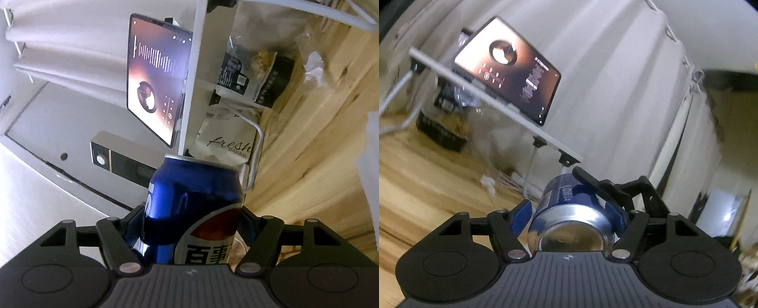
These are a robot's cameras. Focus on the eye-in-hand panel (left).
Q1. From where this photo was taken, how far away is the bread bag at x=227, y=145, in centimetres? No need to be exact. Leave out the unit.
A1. 71

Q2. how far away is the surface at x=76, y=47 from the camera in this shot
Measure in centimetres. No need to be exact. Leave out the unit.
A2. 77

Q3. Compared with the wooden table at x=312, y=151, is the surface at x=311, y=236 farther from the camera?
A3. no

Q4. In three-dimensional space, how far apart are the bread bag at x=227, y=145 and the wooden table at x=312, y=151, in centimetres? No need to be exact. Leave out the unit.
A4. 45

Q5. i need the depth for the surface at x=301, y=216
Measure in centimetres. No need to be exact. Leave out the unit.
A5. 23

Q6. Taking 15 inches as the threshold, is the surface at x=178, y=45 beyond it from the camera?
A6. no

